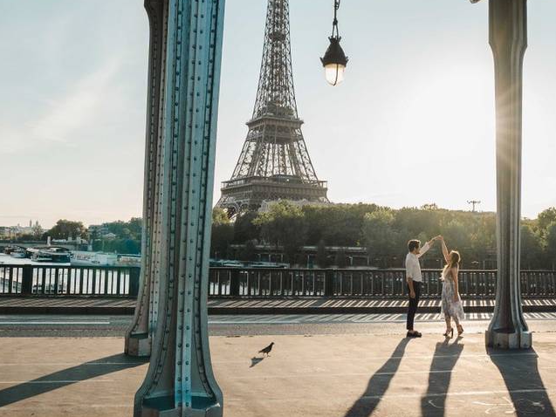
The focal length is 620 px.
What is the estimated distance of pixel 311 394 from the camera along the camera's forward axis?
603 cm

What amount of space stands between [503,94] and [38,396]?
25.5 feet

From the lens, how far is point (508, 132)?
9.60 m

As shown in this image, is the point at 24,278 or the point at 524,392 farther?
the point at 24,278

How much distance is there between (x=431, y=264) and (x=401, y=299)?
48.5 meters

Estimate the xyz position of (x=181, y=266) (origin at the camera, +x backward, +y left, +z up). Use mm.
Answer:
(-4668, 716, -435)

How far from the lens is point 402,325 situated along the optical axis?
13.2 metres

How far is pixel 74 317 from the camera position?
45.0 ft

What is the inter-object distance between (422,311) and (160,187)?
11125mm

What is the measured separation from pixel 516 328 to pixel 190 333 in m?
6.27

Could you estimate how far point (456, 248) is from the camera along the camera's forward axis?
236 feet

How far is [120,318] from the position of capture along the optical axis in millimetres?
13670

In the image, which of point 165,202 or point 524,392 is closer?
point 165,202

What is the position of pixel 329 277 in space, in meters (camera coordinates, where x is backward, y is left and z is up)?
(-18.92, -1.57, -2.12)

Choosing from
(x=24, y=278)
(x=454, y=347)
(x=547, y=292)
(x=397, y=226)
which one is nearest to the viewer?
(x=454, y=347)

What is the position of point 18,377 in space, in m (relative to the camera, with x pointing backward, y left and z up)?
(-6.68, 2.77, -1.81)

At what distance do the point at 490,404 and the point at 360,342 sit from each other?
4.06m

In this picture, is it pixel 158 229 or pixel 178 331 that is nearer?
pixel 178 331

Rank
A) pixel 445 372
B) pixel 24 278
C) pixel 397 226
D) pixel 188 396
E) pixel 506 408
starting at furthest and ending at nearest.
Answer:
pixel 397 226, pixel 24 278, pixel 445 372, pixel 506 408, pixel 188 396

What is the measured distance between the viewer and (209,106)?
4828 millimetres

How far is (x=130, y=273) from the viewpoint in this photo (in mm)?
18086

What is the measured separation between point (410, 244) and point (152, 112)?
5200 millimetres

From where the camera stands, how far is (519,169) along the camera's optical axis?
9.56 metres
